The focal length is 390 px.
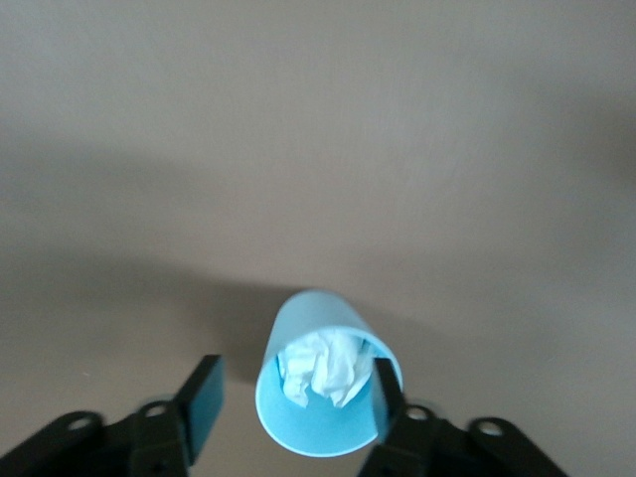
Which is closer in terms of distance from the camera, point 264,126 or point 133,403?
point 264,126

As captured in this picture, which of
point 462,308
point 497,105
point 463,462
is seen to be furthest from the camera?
point 462,308

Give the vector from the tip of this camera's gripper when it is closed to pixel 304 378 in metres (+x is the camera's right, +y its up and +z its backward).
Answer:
(0.001, -0.014, -0.054)

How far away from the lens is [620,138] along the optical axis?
10.18 inches

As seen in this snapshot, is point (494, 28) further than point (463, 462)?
Yes

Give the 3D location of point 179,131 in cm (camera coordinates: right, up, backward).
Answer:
(-8.5, 6.6, -22.9)

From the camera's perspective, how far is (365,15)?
0.737ft

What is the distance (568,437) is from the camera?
313 millimetres

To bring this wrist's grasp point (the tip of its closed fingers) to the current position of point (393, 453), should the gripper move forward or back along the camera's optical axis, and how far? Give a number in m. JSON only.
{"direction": "back", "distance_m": 0.073}

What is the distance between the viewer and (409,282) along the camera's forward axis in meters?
0.27

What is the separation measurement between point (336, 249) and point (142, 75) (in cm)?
15.5

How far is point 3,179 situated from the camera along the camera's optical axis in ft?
0.74

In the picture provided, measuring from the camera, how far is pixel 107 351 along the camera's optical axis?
10.06 inches

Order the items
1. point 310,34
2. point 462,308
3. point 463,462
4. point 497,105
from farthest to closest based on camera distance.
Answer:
point 462,308 > point 497,105 > point 310,34 > point 463,462

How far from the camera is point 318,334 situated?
0.705 ft

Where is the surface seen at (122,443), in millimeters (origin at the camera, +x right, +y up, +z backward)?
(-54, -55, -104)

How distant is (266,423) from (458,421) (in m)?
0.18

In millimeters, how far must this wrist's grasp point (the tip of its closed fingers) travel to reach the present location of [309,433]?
55

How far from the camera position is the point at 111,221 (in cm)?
23.7

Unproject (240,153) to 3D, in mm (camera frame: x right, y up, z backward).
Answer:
(-49, 55, -235)

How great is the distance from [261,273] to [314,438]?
104 millimetres

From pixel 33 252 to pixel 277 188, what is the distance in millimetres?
156

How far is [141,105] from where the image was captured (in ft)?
0.73

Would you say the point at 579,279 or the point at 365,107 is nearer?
the point at 365,107

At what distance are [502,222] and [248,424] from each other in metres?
0.23

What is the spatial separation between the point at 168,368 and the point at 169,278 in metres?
0.07

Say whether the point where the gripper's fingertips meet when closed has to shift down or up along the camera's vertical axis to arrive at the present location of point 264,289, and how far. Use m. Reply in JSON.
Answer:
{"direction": "up", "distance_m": 0.031}
